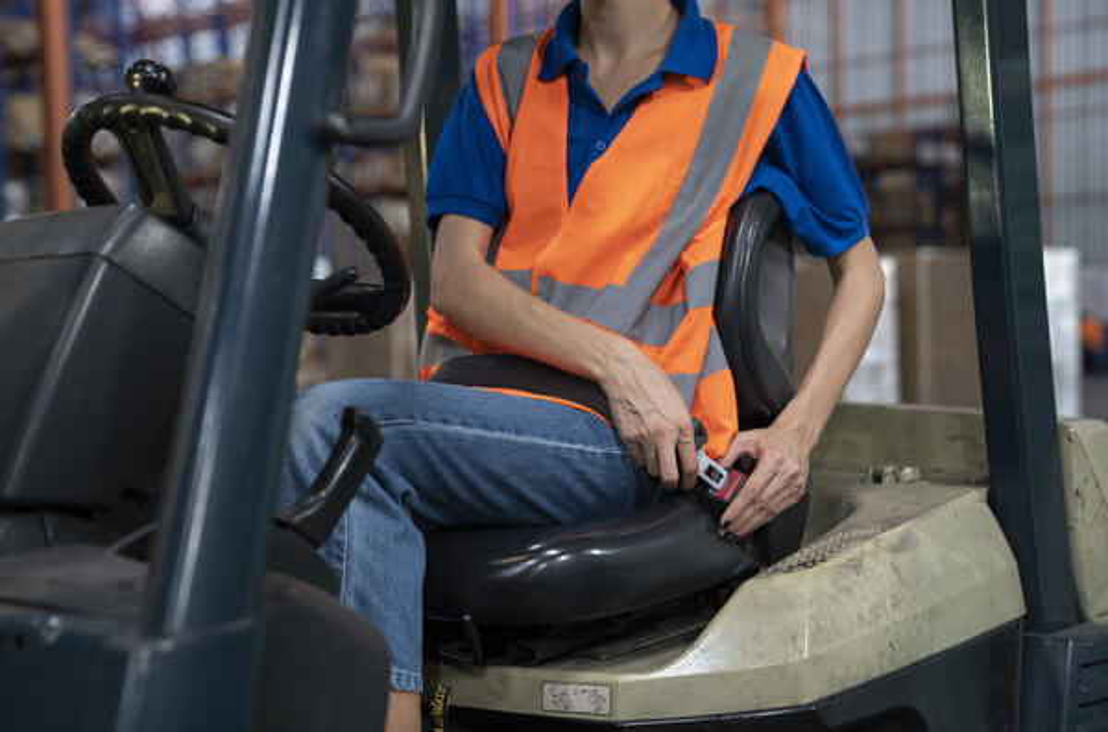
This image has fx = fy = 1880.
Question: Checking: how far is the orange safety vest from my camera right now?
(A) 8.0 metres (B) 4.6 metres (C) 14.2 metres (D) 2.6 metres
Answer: D

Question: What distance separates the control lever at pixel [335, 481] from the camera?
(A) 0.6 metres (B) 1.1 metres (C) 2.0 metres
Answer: C

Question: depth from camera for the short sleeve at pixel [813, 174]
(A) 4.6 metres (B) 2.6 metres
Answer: B

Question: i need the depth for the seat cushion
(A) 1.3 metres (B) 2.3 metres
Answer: B

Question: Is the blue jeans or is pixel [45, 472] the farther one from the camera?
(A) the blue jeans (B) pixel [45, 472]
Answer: A

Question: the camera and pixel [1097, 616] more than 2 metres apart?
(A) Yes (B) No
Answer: A

